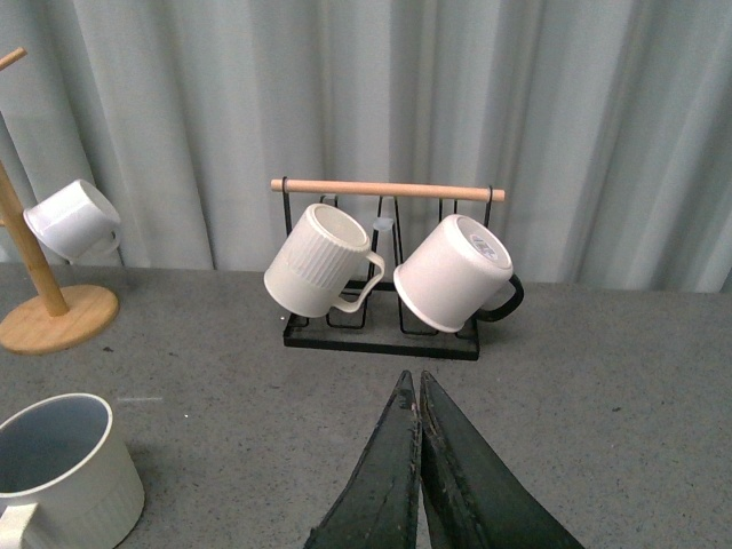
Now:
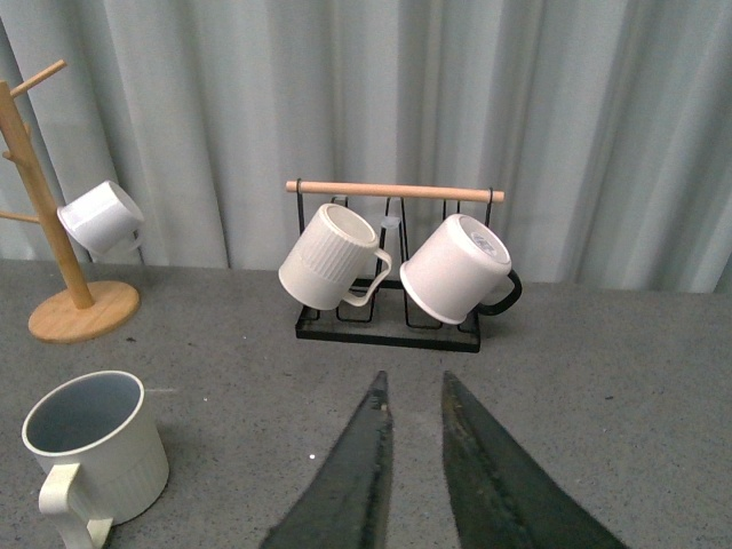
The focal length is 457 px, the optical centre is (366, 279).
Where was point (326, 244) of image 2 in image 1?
[314, 248]
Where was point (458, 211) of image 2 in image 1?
[455, 209]
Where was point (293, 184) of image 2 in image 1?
[278, 183]
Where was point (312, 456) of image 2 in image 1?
[301, 480]
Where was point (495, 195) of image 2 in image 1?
[495, 193]
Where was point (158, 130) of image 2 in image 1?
[134, 125]
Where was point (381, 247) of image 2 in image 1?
[373, 250]
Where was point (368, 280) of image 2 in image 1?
[361, 283]
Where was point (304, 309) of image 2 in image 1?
[292, 316]
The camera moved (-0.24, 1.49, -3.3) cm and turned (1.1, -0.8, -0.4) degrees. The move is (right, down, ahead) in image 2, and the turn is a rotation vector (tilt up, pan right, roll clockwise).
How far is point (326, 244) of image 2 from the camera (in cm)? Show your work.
Same point in image 1: (314, 248)
Lens distortion: small
Without the rotation = (314, 248) rotated by (-1.1, 0.8, 0.4) degrees = (321, 257)
Disparity in y = 257 - 244 = 13 px
Pixels from centre = 257 - 279 = -22 px
Depth = (focal length * move down - pixels from centre * move ahead) / disparity = (457 * 1.49 - (-22) * (-3.3)) / 13 = (680.93 - 72.6) / 13 = 608.33 / 13 = 46.8 cm
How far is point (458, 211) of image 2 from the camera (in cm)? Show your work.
Same point in image 1: (455, 209)
Lens distortion: small
Without the rotation = (455, 209) rotated by (-1.1, 0.8, 0.4) degrees = (462, 218)
Disparity in y = 218 - 211 = 7 px, too small to triangulate
Estimated depth ≈ 55.1 cm
